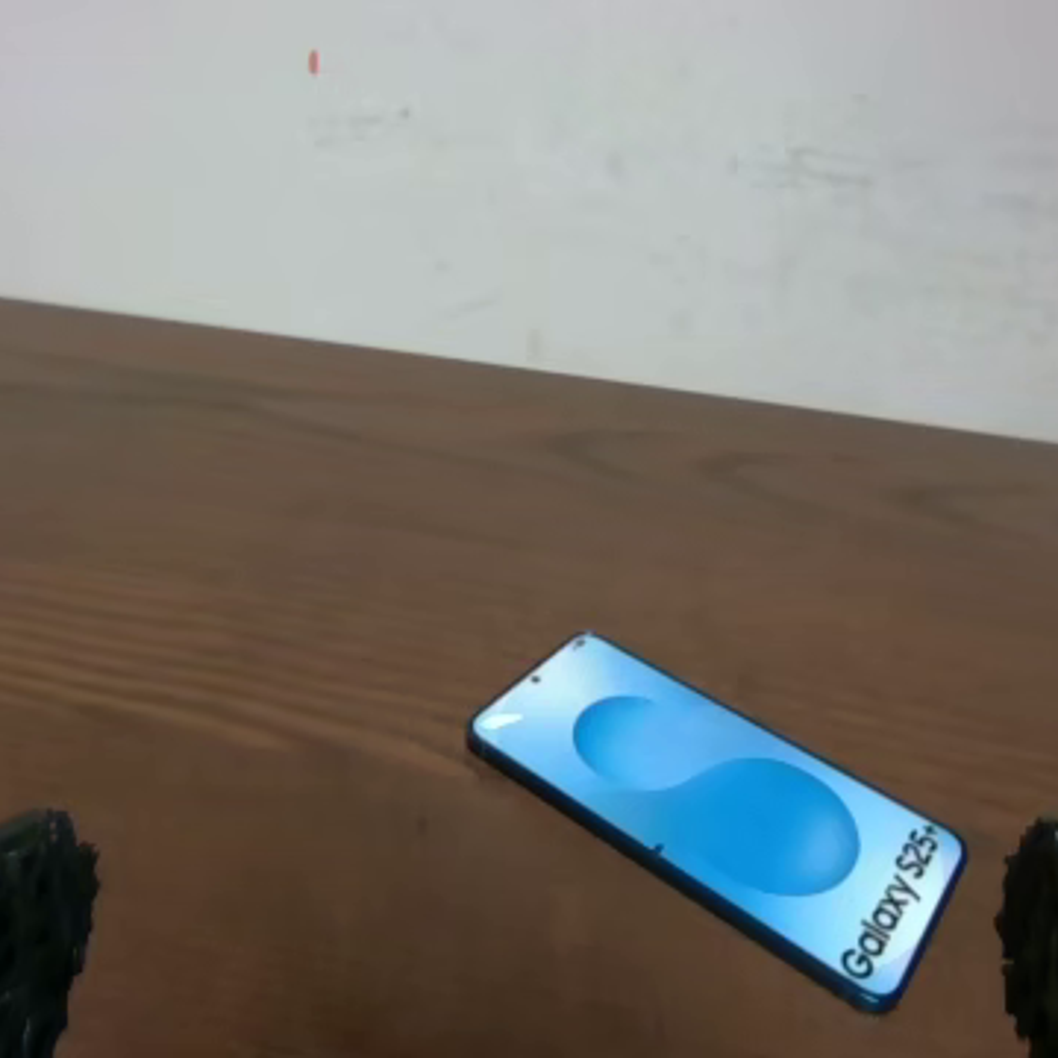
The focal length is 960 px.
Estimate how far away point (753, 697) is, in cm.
36.6
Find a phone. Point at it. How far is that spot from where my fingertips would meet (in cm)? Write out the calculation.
Where the fingertips would meet: at (547, 868), depth ≈ 9.5 cm
Phone: at (806, 856), depth ≈ 29.6 cm
Forward = object depth − fingertip depth = 29.6 − 9.5 = 20.1 cm
Right of the fingertips ≈ 7.9 cm
Down from the fingertips ≈ 6.7 cm
Distance = √(forward² + right² + down²) = √(20.1² + 7.9² + 6.7²) = 22.6 cm
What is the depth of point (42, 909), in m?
0.087
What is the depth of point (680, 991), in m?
0.260
